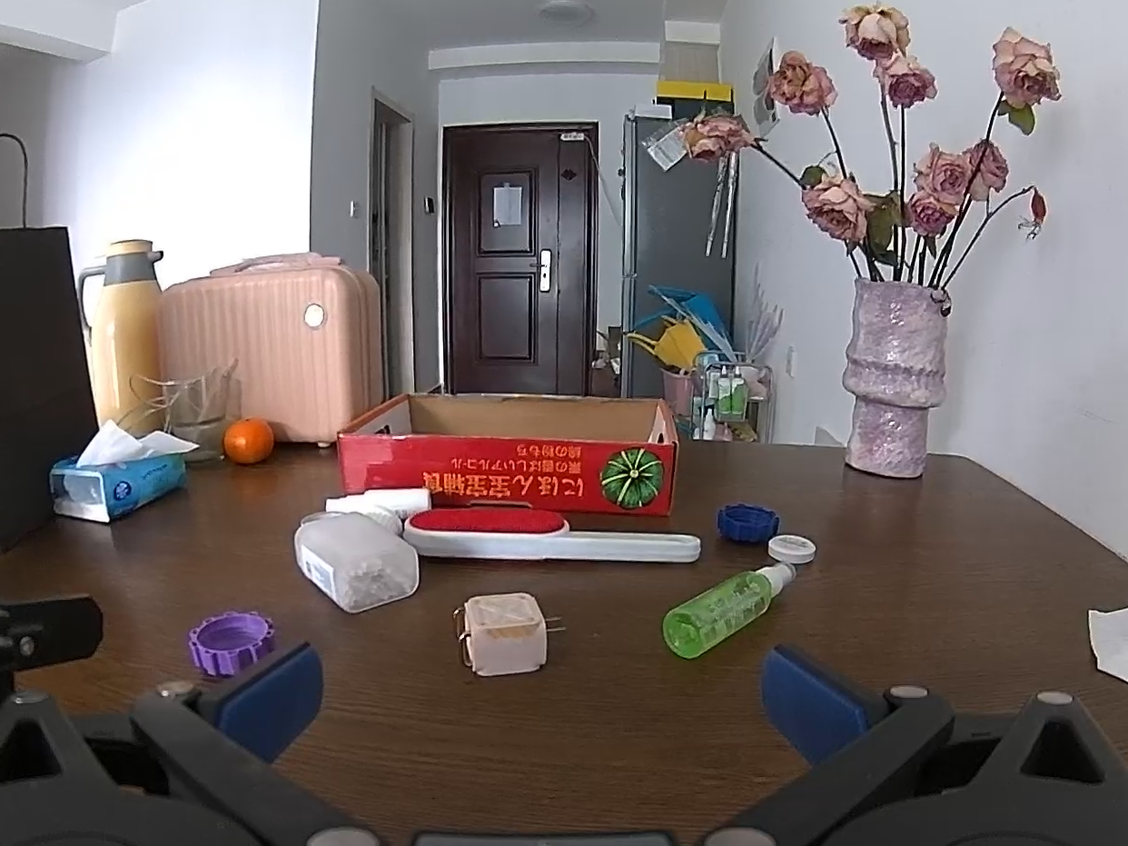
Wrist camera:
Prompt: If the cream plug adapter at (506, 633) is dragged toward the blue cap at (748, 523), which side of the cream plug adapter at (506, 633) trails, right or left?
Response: Left

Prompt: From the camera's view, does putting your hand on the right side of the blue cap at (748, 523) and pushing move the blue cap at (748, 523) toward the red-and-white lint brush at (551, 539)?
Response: Yes

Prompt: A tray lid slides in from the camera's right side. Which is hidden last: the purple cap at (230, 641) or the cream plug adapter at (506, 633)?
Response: The purple cap

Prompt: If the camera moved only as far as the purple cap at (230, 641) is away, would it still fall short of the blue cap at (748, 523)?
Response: Yes

